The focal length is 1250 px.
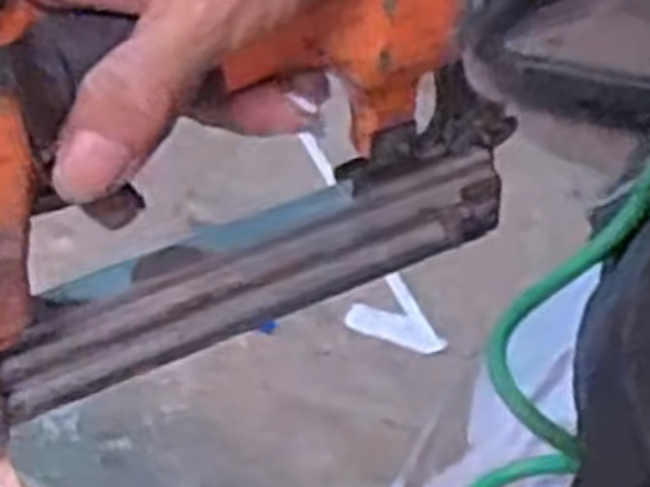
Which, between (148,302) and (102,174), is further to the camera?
(148,302)

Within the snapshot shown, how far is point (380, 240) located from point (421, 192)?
0.88 inches

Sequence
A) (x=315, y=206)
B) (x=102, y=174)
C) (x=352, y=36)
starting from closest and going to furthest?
(x=102, y=174) → (x=352, y=36) → (x=315, y=206)

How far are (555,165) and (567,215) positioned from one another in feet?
0.271

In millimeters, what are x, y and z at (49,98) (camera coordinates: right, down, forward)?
(-72, -38, 322)

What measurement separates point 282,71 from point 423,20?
1.74 inches

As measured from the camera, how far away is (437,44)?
37.9 cm

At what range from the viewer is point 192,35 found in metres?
0.317

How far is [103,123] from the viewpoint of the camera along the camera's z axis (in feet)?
1.057

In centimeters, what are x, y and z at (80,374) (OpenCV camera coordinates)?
(-7.9, 4.2, 40.1)

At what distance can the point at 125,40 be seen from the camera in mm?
327

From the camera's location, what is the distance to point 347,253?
435mm

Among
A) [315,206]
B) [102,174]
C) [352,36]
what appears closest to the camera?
[102,174]

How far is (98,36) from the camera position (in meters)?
0.328

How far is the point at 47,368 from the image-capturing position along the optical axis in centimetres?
39.2

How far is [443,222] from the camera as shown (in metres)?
0.450

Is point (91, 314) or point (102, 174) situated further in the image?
point (91, 314)

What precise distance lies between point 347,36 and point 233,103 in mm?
39

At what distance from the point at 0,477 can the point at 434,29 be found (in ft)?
0.651

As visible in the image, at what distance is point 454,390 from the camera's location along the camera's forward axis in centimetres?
148.6

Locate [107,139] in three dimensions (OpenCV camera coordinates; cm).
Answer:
(-5.7, -2.7, 32.4)

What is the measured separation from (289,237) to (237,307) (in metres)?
0.030
